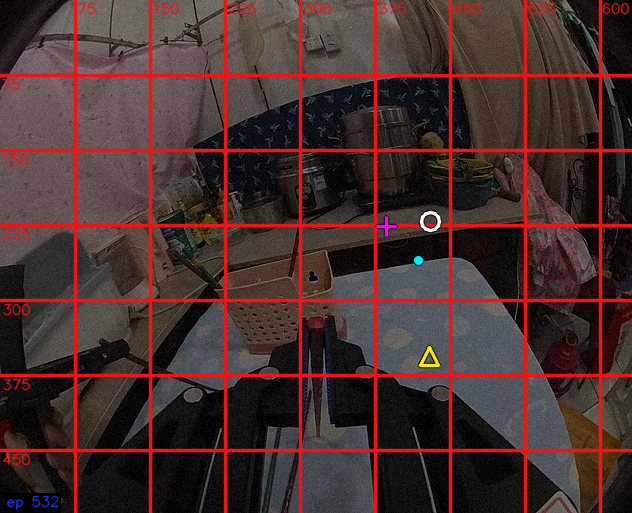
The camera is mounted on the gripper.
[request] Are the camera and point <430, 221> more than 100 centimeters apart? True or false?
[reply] False.
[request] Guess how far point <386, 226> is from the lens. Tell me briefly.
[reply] Around 71.2 centimeters.
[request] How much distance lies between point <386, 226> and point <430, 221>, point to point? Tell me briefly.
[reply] Just about 13.7 centimeters.
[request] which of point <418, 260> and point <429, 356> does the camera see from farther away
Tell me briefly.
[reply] Point <418, 260>, I'd say.
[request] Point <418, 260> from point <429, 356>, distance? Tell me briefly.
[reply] Just about 53.3 centimeters.
